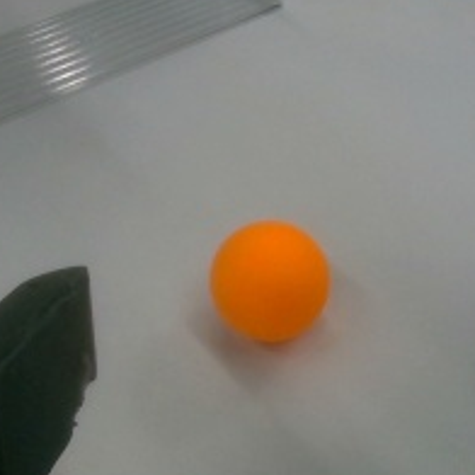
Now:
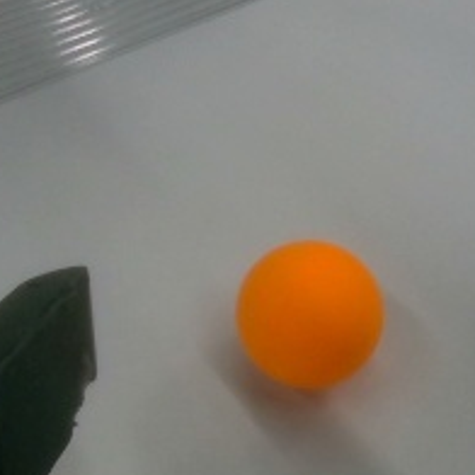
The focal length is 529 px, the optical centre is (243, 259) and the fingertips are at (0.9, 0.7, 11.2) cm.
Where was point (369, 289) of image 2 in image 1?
[319, 260]
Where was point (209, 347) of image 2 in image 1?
[190, 316]
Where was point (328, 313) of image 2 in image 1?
[285, 279]
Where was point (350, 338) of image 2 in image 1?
[304, 299]
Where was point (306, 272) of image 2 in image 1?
[267, 248]
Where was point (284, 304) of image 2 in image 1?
[249, 271]
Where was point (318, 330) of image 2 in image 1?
[278, 293]
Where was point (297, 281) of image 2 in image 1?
[260, 255]
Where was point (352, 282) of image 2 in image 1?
[306, 256]
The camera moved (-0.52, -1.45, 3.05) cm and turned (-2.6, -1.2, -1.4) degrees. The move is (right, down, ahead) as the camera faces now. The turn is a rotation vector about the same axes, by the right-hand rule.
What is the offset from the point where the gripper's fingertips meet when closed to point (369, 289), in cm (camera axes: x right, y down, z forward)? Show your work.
Match in image 1: (319, 260)
Lens distortion: small
With the camera's turn undone = (319, 260) rotated by (2.6, 1.2, 1.4) degrees = (331, 238)
Shift in y = 238 - 289 = -51 px
Pixels from centre = 238 - 259 = -21 px
Depth = (focal length · move down - pixels from centre · move ahead) / shift = (529 · (-1.45) - (-21) · 3.05) / (-51) = (-767.05 - (-64.05)) / (-51) = -703 / (-51) = 13.8 cm
Right of the camera = (x - centre x) · depth / focal length = (369 - 243) · 13.8 / 529 = 3.3 cm
Down from the camera = (y - centre y) · depth / focal length = (289 - 259) · 13.8 / 529 = 0.8 cm
Offset = (right, down, depth) - fingertips = (3.3, 0.8, 13.8) - (0.9, 0.7, 11.2) = (2.4, 0.1, 2.6) cm
If I closed now, would that point be between the fingertips? no
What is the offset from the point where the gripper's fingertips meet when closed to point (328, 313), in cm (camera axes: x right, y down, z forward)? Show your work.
Match in image 1: (285, 279)
Lens distortion: small
With the camera's turn undone = (285, 279) rotated by (2.6, 1.2, 1.4) degrees = (296, 256)
Shift in y = 256 - 313 = -57 px
Pixels from centre = 256 - 259 = -3 px
Depth = (focal length · move down - pixels from centre · move ahead) / shift = (529 · (-1.45) - (-3) · 3.05) / (-57) = (-767.05 - (-9.15)) / (-57) = -757.9 / (-57) = 13.3 cm
Right of the camera = (x - centre x) · depth / focal length = (328 - 243) · 13.3 / 529 = 2.1 cm
Down from the camera = (y - centre y) · depth / focal length = (313 - 259) · 13.3 / 529 = 1.4 cm
Offset = (right, down, depth) - fingertips = (2.1, 1.4, 13.3) - (0.9, 0.7, 11.2) = (1.2, 0.7, 2.1) cm
If I closed now, would that point be between the fingertips? no
